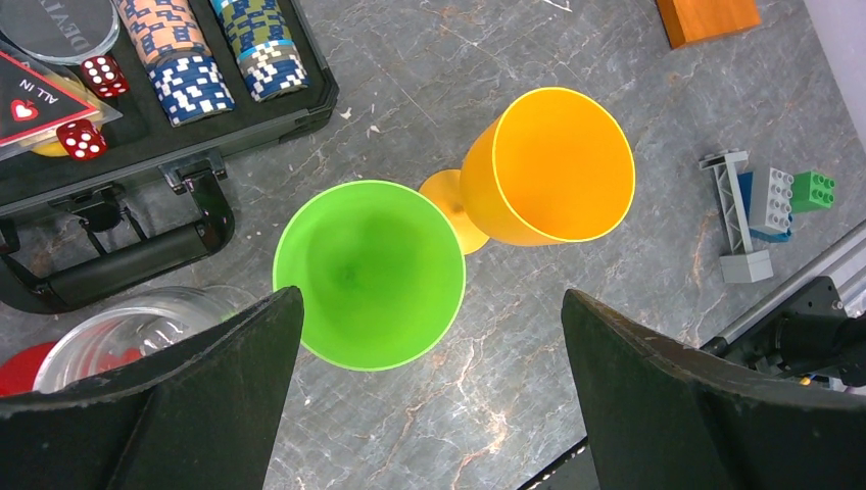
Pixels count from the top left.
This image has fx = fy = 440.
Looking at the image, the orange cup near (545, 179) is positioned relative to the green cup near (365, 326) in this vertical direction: up.
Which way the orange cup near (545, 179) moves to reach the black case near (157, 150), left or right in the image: left.
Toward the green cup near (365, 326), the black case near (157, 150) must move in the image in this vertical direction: down.
